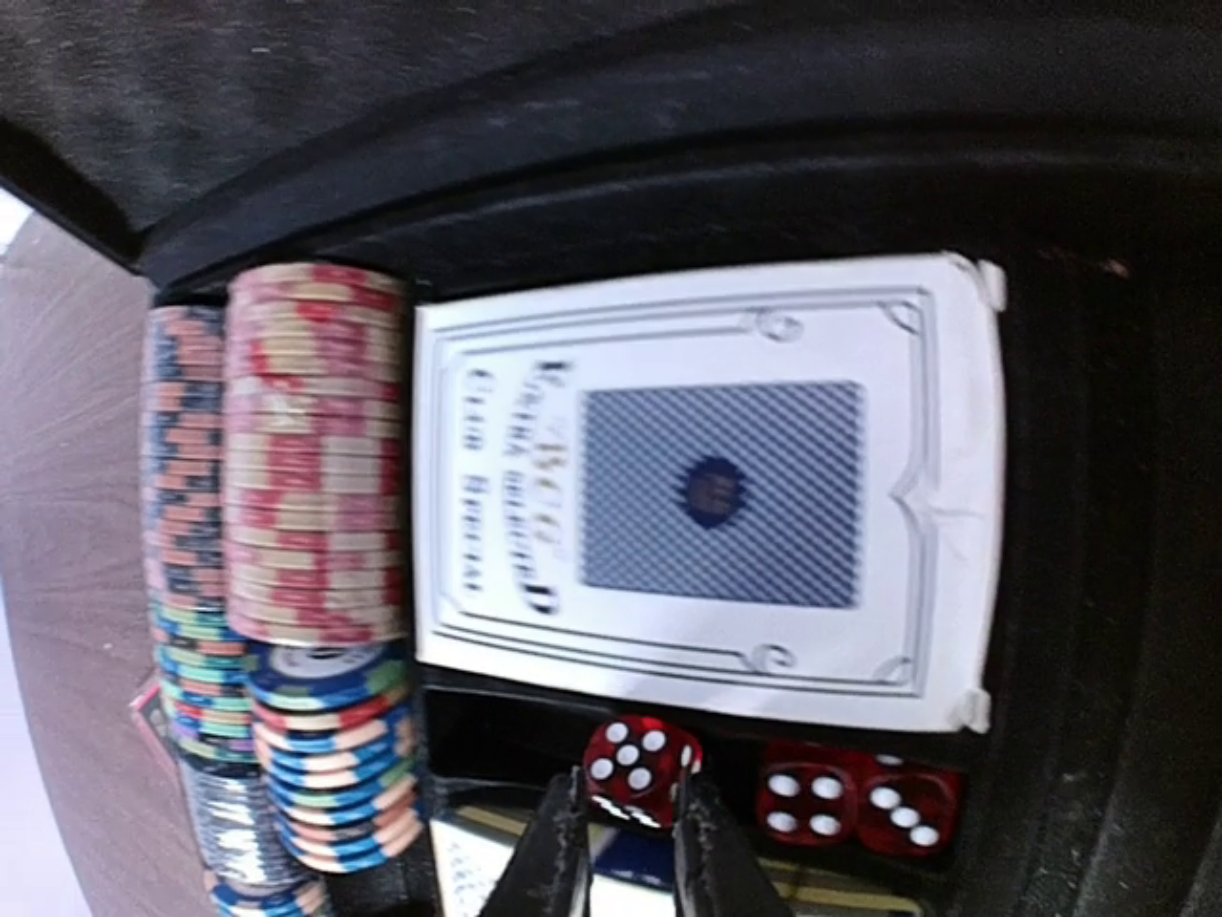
Distance between the single die near (x=640, y=757) and the boxed card deck near (x=716, y=488) please
Reply in plain English. Answer: Looks like 0.045 meters.
Hey, how wide's the boxed card deck? Reply in plain English. Answer: Close to 0.061 meters.
What's the camera's distance to the boxed card deck? Reply in plain English. Answer: Roughly 0.084 meters.
Depth estimate for the single die, please. Reply in plain English. Answer: Depth: 0.094 meters.
